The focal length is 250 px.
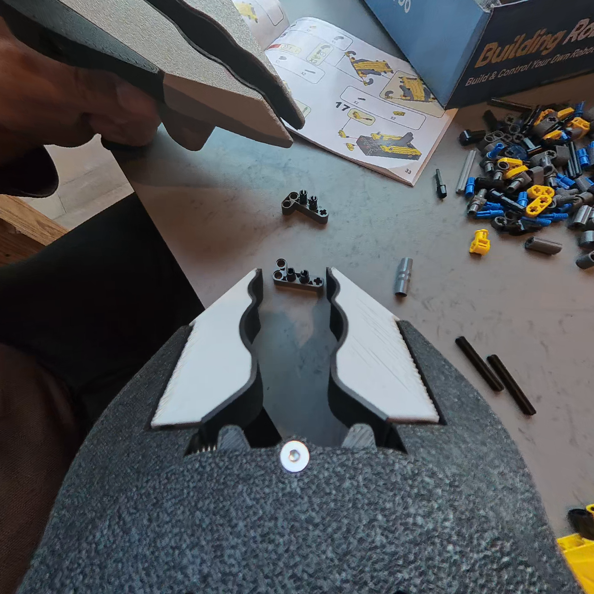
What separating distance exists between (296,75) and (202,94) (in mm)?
141

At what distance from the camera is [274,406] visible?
0.13 m

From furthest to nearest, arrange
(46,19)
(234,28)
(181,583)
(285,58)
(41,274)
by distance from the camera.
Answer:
(41,274) → (285,58) → (234,28) → (46,19) → (181,583)

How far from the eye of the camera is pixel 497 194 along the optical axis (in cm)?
16.5

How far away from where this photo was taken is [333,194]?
17.9cm

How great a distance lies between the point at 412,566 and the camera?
38 mm

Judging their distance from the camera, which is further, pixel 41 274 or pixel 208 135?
pixel 41 274

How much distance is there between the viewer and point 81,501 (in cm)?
4.8

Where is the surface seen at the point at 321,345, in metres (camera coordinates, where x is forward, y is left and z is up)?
(0.142, -0.014, -0.028)

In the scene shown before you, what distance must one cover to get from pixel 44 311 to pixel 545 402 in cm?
41.7

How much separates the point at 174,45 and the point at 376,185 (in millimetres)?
135

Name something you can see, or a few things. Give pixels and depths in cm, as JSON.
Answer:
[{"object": "grey sleeve", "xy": [403, 275], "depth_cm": 14.8}, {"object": "desk", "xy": [427, 247], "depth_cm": 16.2}, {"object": "dark grey angled beam", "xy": [297, 277], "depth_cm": 15.1}]

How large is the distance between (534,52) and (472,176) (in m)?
0.10

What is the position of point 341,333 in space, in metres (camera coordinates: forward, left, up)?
(0.103, -0.018, -0.015)

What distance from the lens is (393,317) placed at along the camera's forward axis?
0.10m

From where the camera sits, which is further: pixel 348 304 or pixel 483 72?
pixel 483 72

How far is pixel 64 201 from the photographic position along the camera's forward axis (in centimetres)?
105.8

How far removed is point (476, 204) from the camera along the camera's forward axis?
0.16 m
